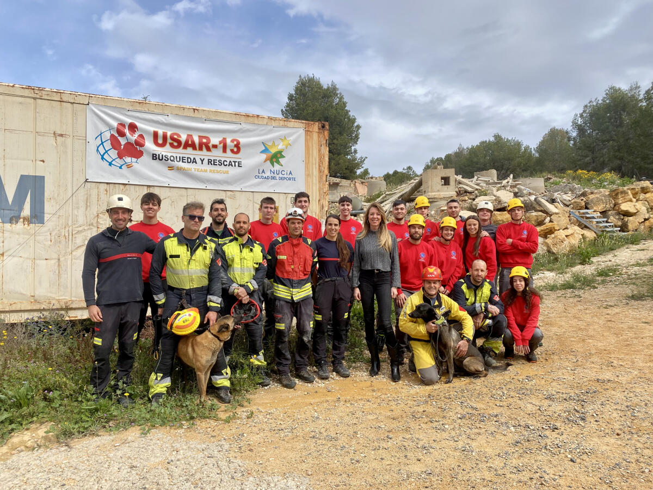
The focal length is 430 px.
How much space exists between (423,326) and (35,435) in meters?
3.83

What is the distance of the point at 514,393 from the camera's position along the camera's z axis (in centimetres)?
433

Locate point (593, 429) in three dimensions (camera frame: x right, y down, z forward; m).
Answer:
(2.19, 1.51, 3.54)

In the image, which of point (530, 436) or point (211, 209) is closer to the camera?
point (530, 436)

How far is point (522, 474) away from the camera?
9.60 feet

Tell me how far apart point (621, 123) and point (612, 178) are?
16.4 metres

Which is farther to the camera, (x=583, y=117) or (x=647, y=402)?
(x=583, y=117)

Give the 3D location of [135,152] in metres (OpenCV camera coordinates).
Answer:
(-2.74, -1.32, 6.18)

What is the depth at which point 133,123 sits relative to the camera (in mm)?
6152

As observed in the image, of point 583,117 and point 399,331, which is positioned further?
point 583,117

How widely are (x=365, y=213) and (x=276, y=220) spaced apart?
2109 millimetres

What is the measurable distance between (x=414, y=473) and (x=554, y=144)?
4886 cm

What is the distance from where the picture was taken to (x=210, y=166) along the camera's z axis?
21.8ft

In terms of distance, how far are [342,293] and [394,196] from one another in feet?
54.9

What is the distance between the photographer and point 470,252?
5957mm

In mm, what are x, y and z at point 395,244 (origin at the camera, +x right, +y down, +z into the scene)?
(842, -10, 5227)

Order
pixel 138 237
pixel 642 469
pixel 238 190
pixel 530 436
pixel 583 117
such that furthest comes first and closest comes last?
pixel 583 117 > pixel 238 190 > pixel 138 237 > pixel 530 436 > pixel 642 469

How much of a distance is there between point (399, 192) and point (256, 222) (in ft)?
55.1

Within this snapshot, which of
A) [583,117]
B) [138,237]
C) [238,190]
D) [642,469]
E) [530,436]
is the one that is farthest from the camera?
[583,117]

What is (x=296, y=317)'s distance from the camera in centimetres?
490

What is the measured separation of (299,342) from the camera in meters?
5.05

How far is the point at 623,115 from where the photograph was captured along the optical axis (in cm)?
3256

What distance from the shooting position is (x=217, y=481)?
9.48 ft
